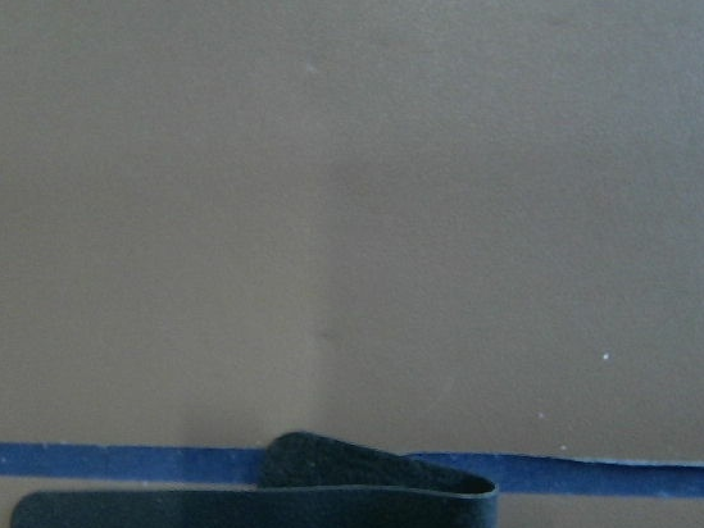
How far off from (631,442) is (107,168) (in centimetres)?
15.9

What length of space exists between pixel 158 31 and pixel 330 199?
70mm

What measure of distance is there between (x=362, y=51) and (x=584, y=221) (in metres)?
0.073

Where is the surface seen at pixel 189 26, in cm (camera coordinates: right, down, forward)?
(-4.6, -6.7, 17.0)

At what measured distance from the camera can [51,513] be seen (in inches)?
6.57

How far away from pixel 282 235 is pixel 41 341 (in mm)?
79

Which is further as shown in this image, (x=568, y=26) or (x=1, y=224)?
(x=1, y=224)

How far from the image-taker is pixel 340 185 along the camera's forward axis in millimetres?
160

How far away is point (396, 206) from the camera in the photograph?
15.7 cm

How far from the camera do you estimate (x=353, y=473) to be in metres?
0.154

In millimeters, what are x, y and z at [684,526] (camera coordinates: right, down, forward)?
(81, 64, 140)

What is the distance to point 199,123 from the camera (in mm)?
168

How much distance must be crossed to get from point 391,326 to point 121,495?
0.087 meters

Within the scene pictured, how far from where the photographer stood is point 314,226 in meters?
0.161

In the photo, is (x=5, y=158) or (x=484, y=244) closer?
(x=484, y=244)

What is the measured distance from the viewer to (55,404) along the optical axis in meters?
0.174

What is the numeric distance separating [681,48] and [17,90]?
0.184 meters

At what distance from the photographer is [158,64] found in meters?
0.171

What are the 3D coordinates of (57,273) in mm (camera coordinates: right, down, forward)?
(-86, 3, 175)

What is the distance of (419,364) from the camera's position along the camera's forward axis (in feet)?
0.505
